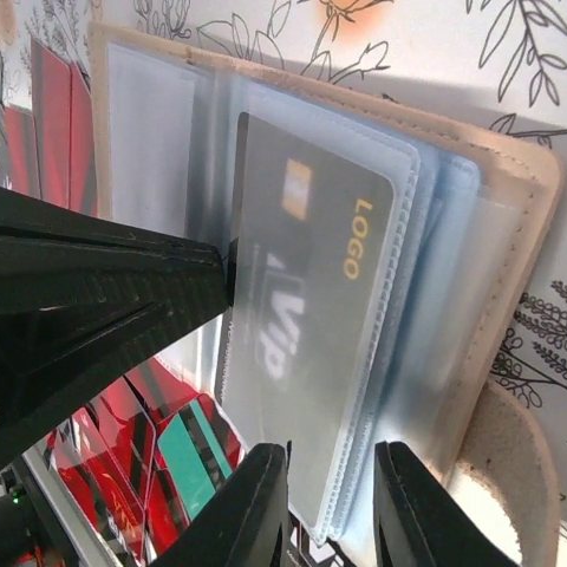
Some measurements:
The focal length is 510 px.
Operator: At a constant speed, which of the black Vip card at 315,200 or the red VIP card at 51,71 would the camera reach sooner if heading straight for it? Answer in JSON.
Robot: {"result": "the black Vip card"}
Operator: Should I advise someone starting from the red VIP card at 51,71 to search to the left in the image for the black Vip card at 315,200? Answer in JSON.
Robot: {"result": "no"}
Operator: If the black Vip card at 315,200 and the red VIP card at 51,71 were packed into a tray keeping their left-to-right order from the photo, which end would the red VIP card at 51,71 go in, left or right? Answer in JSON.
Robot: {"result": "left"}
